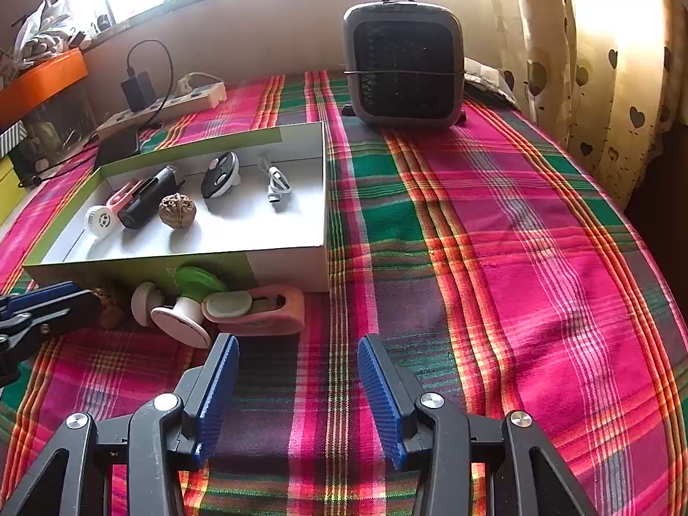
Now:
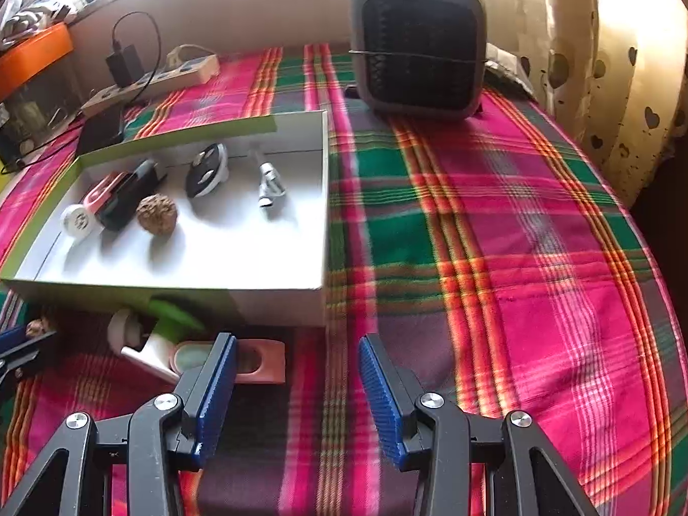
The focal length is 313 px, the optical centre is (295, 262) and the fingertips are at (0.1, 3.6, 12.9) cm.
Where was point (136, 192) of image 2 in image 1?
[156, 195]
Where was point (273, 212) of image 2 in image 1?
[280, 207]
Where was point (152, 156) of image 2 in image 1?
[171, 164]
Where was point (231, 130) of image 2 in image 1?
[242, 141]
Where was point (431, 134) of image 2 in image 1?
[418, 140]
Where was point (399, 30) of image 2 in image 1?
[386, 50]
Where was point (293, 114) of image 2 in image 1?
[295, 125]
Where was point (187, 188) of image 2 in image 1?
[203, 191]
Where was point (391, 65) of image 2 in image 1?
[381, 82]
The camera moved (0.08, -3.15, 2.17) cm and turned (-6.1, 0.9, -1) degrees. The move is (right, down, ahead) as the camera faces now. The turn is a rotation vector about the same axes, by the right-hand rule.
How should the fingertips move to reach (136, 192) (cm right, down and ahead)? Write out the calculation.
Match in image 1: (156, 195)
Lens distortion: significant, but it mostly cancels in the depth
With the camera's turn undone = (156, 195) rotated by (6.1, -0.9, 1) degrees = (147, 156)
Shift in y = 156 - 192 = -36 px
Pixels from centre = 156 - 262 = -106 px
Depth = (focal length * move down - pixels from centre * move ahead) / shift = (313 * (-3.15) - (-106) * 2.17) / (-36) = (-985.95 - (-230.02)) / (-36) = -755.93 / (-36) = 21.0 cm
Right of the camera: about -12.0 cm
Down from the camera: about -5.3 cm
Offset = (right, down, depth) - fingertips = (-12.0, -5.3, 21.0) - (0.1, 3.6, 12.9) = (-12.1, -8.9, 8.1) cm
Between the fingers? no
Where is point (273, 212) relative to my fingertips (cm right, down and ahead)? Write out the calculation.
Match in image 1: (280, 207)
Lens distortion: small
With the camera's turn undone = (280, 207) rotated by (6.1, -0.9, 1) degrees = (276, 171)
Shift in y = 171 - 212 = -41 px
Pixels from centre = 171 - 262 = -91 px
Depth = (focal length * move down - pixels from centre * move ahead) / shift = (313 * (-3.15) - (-91) * 2.17) / (-41) = (-985.95 - (-197.47)) / (-41) = -788.48 / (-41) = 19.2 cm
Right of the camera = (x - centre x) * depth / focal length = (273 - 295) * 19.2 / 313 = -1.3 cm
Down from the camera = (y - centre y) * depth / focal length = (212 - 262) * 19.2 / 313 = -3.1 cm
Offset = (right, down, depth) - fingertips = (-1.3, -3.1, 19.2) - (0.1, 3.6, 12.9) = (-1.4, -6.7, 6.3) cm
Between the fingers? no
